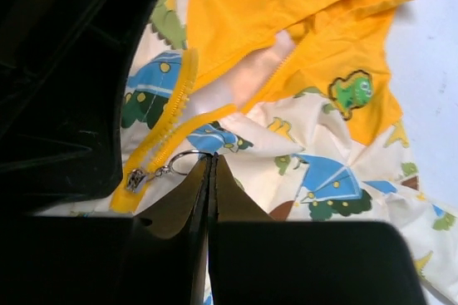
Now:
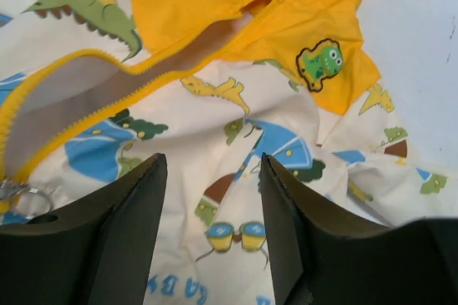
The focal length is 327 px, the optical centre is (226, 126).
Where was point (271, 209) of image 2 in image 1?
on the gripper
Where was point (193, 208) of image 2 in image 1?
hidden
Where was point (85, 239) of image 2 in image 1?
on the gripper
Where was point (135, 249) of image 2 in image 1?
on the gripper
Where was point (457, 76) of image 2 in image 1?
[444, 128]
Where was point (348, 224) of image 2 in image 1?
on the gripper
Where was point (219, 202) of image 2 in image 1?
hidden
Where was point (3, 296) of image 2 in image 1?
on the gripper
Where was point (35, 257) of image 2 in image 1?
on the gripper
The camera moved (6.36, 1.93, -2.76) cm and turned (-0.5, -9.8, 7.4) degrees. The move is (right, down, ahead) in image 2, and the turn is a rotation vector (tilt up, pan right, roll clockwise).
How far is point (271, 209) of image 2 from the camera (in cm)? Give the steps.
Match in image 1: it moves with the camera, so can't triangulate
Depth ≈ 11.6 cm
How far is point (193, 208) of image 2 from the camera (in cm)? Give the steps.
Match in image 1: hidden, so can't triangulate
Depth ≈ 23.0 cm
